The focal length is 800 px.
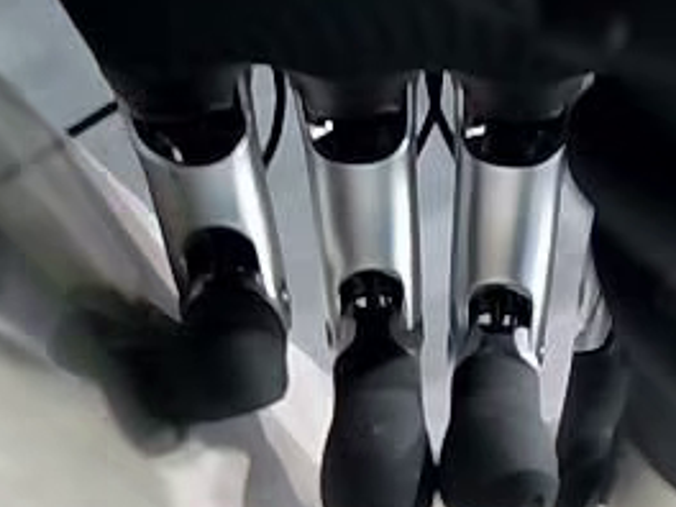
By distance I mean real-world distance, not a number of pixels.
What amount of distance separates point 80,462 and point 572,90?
0.068 m

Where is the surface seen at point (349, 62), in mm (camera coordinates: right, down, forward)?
(1, -16, 74)

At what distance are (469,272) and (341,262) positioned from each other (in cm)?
2.2

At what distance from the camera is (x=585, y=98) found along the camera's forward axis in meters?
0.071

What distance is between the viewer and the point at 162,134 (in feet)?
0.389

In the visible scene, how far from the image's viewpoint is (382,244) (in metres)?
0.138

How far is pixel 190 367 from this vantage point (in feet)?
0.387

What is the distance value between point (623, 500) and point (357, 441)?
0.043 m

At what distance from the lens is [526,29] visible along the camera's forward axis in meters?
0.062

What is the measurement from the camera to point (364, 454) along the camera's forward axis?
0.383ft

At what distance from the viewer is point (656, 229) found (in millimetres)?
63

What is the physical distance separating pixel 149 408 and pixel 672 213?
79 mm

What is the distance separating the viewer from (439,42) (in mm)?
68

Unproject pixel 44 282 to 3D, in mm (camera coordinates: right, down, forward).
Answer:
(-35, 4, 104)

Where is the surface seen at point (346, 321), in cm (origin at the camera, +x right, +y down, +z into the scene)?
(0.2, 1.2, 14.0)

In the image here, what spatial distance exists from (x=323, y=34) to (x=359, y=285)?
74mm

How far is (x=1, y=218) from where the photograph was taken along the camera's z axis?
102 millimetres
